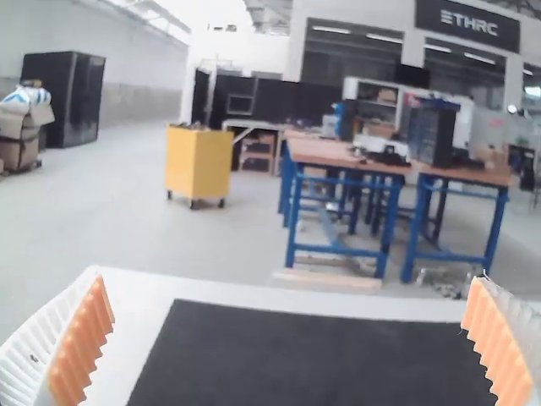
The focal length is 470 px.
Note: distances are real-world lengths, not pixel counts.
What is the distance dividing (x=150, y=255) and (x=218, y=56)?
5.744 m

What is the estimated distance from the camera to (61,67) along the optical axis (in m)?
6.990

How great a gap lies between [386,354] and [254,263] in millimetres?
3028

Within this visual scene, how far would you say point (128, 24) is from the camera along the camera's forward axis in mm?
8138

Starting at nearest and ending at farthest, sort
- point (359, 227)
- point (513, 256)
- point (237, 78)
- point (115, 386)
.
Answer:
point (115, 386) < point (513, 256) < point (359, 227) < point (237, 78)

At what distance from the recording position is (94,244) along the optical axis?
3746 mm

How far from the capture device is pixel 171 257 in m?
3.746

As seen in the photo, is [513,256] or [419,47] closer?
[513,256]

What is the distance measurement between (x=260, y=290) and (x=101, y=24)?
842.1 centimetres

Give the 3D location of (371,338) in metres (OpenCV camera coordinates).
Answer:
(0.169, 0.268, 0.945)

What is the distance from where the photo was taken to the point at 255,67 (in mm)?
8298

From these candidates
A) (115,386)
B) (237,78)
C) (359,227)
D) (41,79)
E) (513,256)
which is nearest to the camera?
(115,386)

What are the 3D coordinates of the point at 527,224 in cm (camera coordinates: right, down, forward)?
(383.6, 20.9, 668.6)

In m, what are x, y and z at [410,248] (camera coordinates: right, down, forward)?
(0.934, 0.287, 3.572)

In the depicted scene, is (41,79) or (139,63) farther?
(139,63)

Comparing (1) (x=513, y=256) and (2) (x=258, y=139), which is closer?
(1) (x=513, y=256)

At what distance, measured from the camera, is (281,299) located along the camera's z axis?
3.672 feet

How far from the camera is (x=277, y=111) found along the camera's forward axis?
320.94 inches

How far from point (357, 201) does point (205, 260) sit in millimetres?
2016

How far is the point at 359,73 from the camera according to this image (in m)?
7.734

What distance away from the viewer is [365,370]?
812 mm

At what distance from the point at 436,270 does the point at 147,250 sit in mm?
2503

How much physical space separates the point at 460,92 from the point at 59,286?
702.4 cm
